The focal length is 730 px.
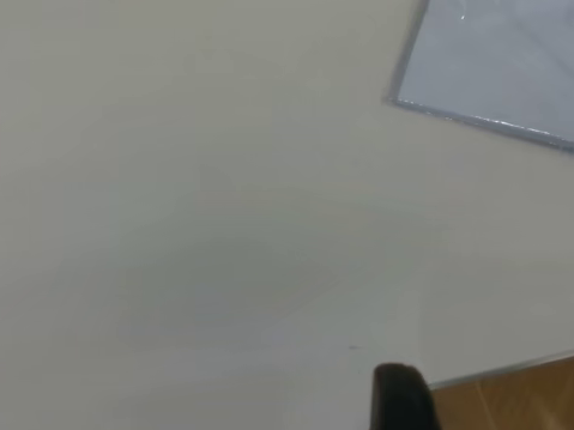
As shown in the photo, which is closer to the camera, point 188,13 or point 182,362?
point 182,362

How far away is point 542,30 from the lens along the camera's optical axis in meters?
0.596

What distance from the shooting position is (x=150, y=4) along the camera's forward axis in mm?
601

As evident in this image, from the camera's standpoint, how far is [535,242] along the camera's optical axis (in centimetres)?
52.0

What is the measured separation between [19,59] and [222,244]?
0.730ft

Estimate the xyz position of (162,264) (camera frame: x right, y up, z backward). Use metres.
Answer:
(-0.086, -0.034, -0.506)

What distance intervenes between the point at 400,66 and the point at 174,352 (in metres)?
0.282

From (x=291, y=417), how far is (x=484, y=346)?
13.7 cm

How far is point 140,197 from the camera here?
528mm

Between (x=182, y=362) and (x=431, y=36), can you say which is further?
(x=431, y=36)

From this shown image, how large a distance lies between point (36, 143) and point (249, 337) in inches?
8.52

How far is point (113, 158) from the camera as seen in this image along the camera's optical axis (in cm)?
54.0

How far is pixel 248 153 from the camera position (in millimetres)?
545

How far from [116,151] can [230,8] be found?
15.5 centimetres

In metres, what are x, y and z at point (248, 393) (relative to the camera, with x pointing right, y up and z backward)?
(-0.025, -0.115, -0.469)

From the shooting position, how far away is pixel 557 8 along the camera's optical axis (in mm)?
605

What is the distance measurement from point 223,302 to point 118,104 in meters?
0.178

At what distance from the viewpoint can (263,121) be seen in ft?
1.829

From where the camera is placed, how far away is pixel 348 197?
20.94 inches

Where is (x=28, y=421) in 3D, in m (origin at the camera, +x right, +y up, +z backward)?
(-0.162, -0.130, -0.458)
